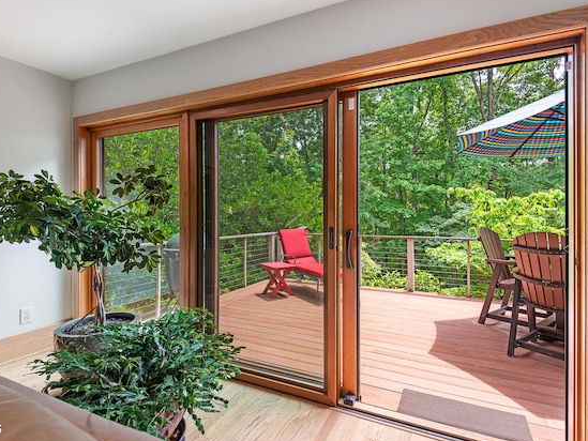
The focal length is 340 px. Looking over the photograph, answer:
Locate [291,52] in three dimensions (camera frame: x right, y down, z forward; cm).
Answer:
(-1, -106, 213)

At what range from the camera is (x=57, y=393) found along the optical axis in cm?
222

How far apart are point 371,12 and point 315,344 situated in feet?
6.54

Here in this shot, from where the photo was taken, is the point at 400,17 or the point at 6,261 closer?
the point at 400,17

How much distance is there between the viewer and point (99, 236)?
2.05m

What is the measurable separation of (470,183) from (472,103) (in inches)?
48.4

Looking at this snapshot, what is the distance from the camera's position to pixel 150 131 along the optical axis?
116 inches

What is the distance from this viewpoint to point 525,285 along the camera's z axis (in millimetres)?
2461

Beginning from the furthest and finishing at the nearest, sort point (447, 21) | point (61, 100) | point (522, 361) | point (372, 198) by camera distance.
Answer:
point (372, 198), point (61, 100), point (522, 361), point (447, 21)

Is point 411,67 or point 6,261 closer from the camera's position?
point 411,67

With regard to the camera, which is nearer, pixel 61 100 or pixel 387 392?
pixel 387 392

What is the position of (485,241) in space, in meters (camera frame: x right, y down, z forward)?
(1.90, 0.21, 3.23)

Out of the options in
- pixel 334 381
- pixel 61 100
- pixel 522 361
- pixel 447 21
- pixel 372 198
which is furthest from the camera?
pixel 372 198

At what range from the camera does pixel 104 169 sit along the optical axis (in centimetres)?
334

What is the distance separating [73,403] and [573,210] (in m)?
2.05

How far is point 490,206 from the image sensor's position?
449 cm

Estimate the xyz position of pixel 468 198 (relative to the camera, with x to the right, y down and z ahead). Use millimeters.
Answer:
(2757, -347, 5159)

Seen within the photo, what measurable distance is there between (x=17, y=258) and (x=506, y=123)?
425cm

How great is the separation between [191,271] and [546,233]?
267 cm

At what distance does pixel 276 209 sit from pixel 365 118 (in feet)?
13.2

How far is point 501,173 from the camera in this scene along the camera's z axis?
490 cm

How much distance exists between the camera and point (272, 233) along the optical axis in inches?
89.0

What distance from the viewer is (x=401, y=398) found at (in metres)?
2.10
